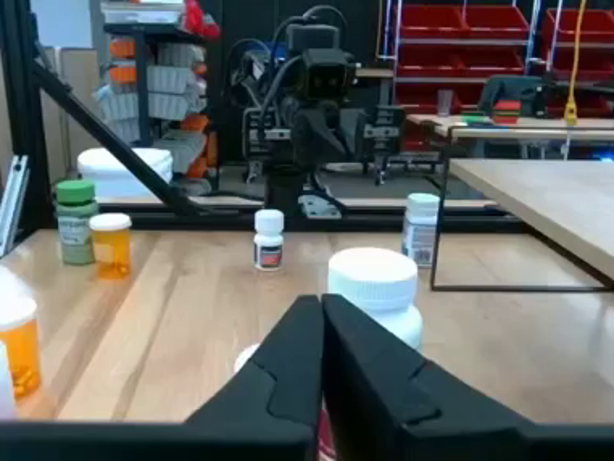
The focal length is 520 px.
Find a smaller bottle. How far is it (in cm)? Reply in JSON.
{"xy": [269, 221], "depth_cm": 60.0}
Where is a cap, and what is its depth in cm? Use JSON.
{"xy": [373, 276], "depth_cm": 28.5}
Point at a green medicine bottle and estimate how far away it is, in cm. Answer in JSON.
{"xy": [76, 191], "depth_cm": 60.6}
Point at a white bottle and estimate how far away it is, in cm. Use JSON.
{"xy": [423, 203], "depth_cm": 61.6}
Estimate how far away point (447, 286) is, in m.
0.581
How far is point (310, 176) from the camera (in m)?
0.776
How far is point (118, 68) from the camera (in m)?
2.723
